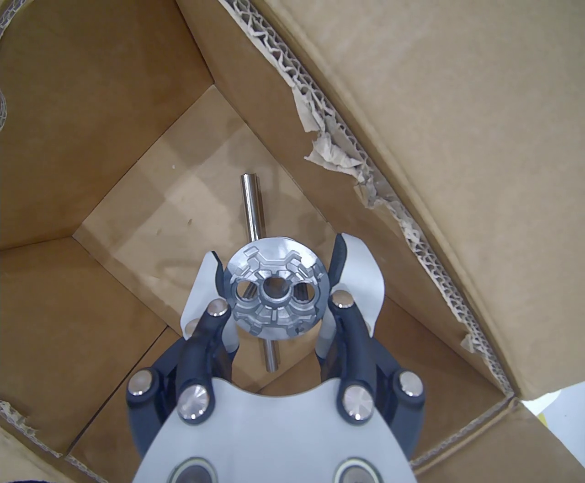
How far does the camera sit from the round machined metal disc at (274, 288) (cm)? 11.0cm
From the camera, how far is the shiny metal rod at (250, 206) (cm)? 21.9cm
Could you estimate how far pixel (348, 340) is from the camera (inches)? 2.8in
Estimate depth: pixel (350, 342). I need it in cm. 7.1cm
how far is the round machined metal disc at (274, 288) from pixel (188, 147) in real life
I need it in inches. 7.2in
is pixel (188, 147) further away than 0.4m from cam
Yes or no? no
